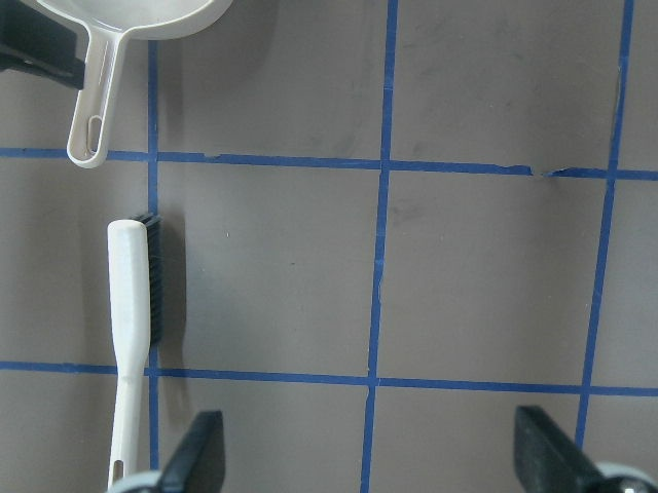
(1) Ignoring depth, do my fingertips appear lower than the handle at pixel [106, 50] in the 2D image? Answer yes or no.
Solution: Yes.
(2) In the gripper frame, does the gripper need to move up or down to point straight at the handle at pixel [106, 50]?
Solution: You'd move up.
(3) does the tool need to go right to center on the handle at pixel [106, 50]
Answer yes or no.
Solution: no
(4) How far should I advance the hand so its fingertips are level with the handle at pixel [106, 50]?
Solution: 277 mm from the fingertips.
